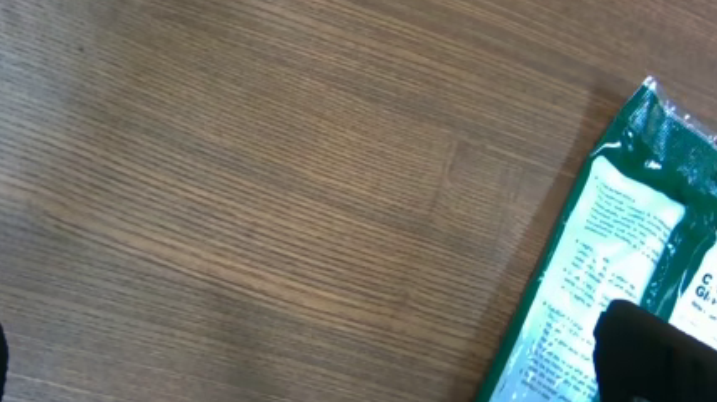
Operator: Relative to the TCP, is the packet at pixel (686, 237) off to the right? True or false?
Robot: True.
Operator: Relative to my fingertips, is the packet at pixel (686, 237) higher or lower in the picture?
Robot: Higher.
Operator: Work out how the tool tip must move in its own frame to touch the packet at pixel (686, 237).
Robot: 186 millimeters right / 88 millimeters down / 150 millimeters forward.
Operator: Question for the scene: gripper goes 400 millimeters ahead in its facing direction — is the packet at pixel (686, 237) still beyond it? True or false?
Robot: False.
